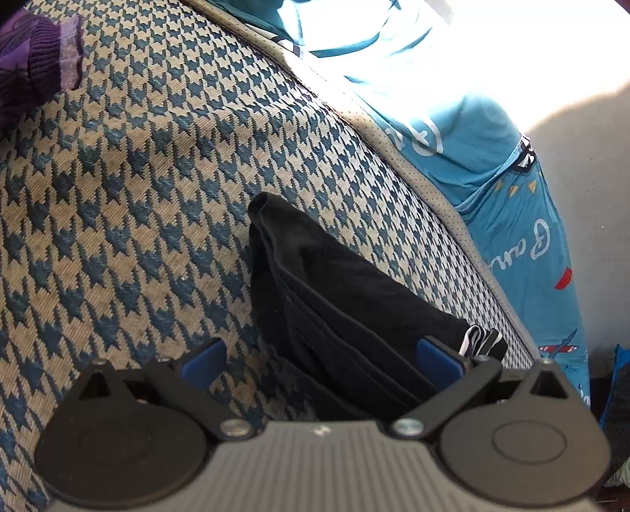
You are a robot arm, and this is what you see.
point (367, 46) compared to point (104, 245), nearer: Point (104, 245).
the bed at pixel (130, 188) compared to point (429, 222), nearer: The bed at pixel (130, 188).
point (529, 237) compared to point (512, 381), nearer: Point (512, 381).
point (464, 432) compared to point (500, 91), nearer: Point (464, 432).
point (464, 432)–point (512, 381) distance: 3 centimetres.
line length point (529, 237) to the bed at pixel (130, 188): 55 centimetres.
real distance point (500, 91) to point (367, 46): 24 centimetres.
